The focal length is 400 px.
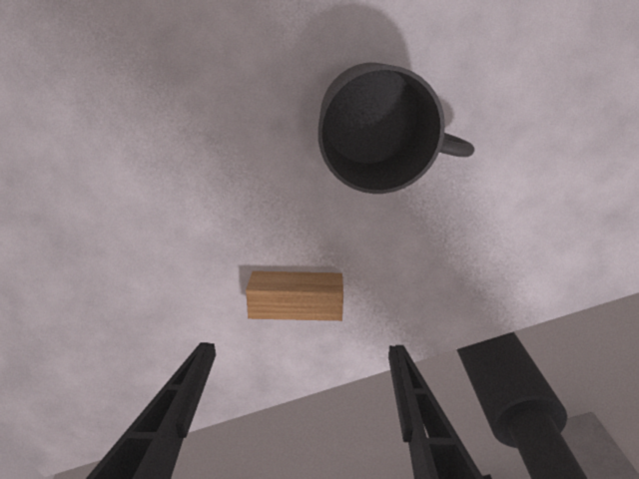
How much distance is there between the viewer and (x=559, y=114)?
35.9 cm

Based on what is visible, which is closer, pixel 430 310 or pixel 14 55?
pixel 14 55

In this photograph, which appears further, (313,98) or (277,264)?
(277,264)

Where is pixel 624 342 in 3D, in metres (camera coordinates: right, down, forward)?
(1.142, 0.387, 1.513)

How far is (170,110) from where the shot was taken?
1.194 feet

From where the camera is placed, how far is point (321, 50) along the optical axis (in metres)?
0.341

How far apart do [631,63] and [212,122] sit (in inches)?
14.33

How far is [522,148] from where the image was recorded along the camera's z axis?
1.220 feet

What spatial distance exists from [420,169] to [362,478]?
76.61 inches

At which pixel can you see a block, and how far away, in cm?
(295, 295), 39.7 cm

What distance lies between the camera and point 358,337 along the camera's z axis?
46.6cm

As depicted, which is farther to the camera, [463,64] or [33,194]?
[33,194]

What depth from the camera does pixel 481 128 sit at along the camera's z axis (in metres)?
0.365

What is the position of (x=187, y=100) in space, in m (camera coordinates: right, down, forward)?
(-0.118, -0.124, 0.360)

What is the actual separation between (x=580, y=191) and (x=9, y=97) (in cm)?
53.5

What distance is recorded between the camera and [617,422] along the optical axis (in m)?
1.684

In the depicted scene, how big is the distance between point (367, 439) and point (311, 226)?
1624 millimetres

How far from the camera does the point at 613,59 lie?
34.0 centimetres

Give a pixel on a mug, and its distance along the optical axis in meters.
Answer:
(383, 128), 0.363 meters
